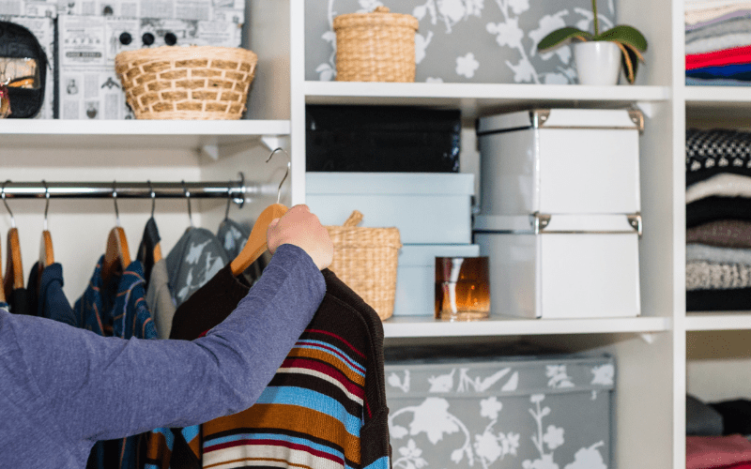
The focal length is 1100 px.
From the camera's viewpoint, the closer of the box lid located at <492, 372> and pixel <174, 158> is the box lid located at <492, 372>.
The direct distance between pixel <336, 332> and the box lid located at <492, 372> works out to 0.51 m.
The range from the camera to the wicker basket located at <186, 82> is 1.77 m.
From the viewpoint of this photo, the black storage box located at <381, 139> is 1.95 m away.
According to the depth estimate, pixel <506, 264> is 1.95 m from the camera.
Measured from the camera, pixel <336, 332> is 1.53 m away.
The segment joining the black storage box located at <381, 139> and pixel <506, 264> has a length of 0.31 m.
